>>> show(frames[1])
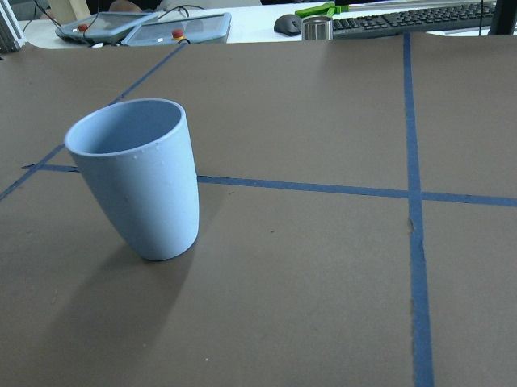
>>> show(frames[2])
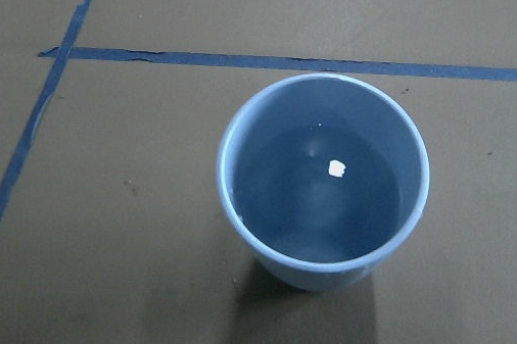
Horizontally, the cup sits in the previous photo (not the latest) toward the left.
